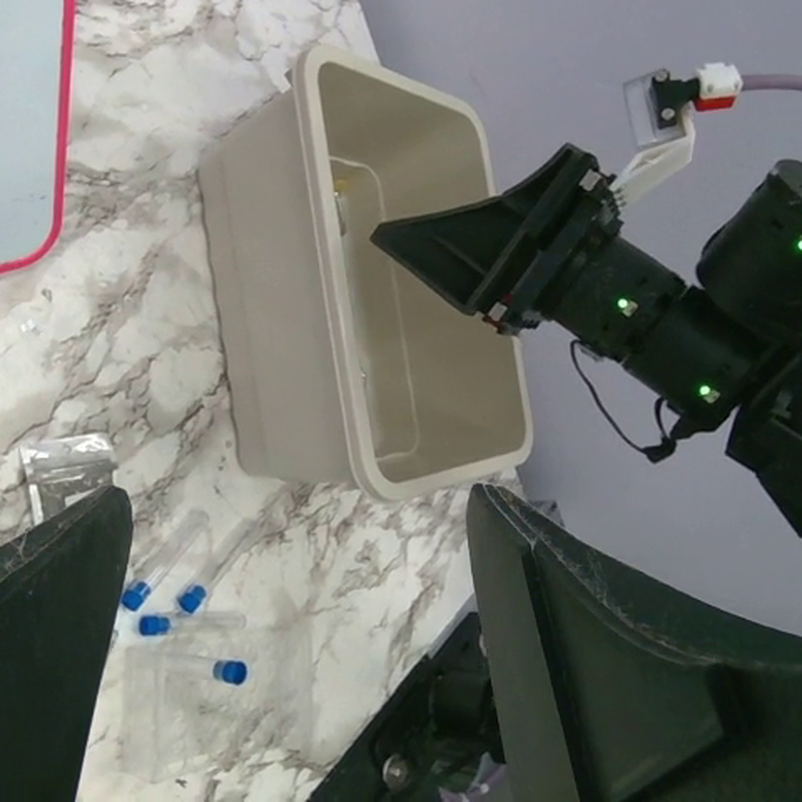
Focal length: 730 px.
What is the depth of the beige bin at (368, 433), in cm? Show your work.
Physical size ≈ 28.4 cm
Edge pixels: (326, 47), (394, 498)
Size in the image = √((394 − 326)² + (498 − 47)²) = 456 px
Distance from the camera = focal length × physical size ÷ size in the image = 730 × 28.4 ÷ 456 = 45.5 cm
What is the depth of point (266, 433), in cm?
51.1
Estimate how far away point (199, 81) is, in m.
0.563
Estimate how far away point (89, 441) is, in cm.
45.6
